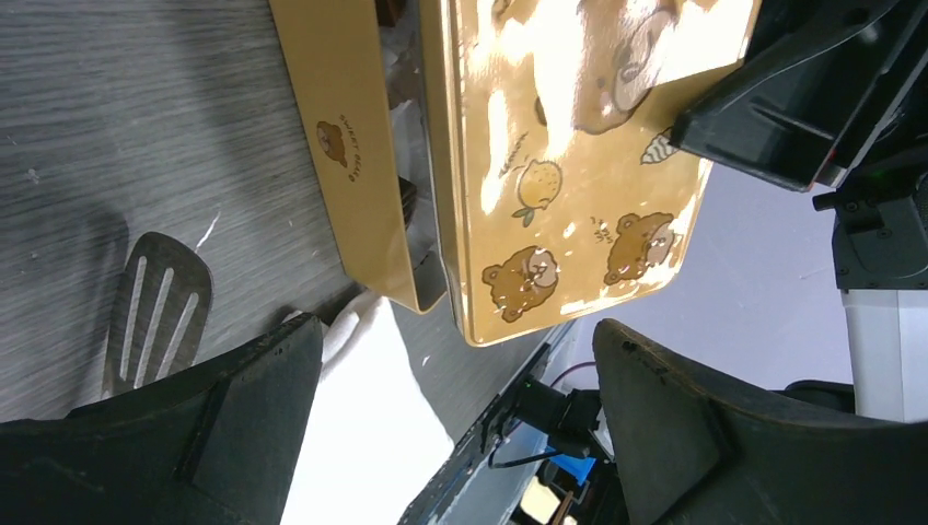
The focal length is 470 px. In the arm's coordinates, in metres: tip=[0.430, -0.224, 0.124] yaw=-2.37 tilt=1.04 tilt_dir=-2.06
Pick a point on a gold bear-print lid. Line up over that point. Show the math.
Gold bear-print lid: at (565, 79)
Going straight down, the gripper lands at: (242, 232)
Gap right in the image ≈ 0.054 m
Gap up in the image ≈ 0.063 m
Image right, in the arm's axes = (cos(yaw), sin(yaw)) = (cos(-2.37), sin(-2.37)) = (-0.717, -0.697)
Image up, in the arm's axes = (-sin(yaw), cos(yaw)) = (0.697, -0.717)
Move = gap right * image right + gap up * image up = 0.054 * (-0.717, -0.697) + 0.063 * (0.697, -0.717) = (0.005, -0.083) m
Target = tip + move = (0.430, -0.224) + (0.005, -0.083) = (0.435, -0.307) m
Length of the move = sqrt(0.005^2 + (-0.083)^2) = 0.083 m
Already lined up (within 0.02 m)? 0.083 >= 0.02, so no
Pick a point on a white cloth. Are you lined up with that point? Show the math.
White cloth: at (378, 445)
Going straight down, the gripper lands at: (242, 232)
Gap right in the image ≈ 0.040 m
Gap up in the image ≈ -0.187 m
Image right, in the arm's axes = (cos(yaw), sin(yaw)) = (cos(-2.37), sin(-2.37)) = (-0.717, -0.697)
Image up, in the arm's axes = (-sin(yaw), cos(yaw)) = (0.697, -0.717)
Move = gap right * image right + gap up * image up = 0.040 * (-0.717, -0.697) + (-0.187) * (0.697, -0.717) = (-0.159, 0.106) m
Target = tip + move = (0.430, -0.224) + (-0.159, 0.106) = (0.271, -0.118) m
Length of the move = sqrt((-0.159)^2 + 0.106^2) = 0.191 m
Lined up (within 0.02 m)? 0.191 >= 0.02, so no
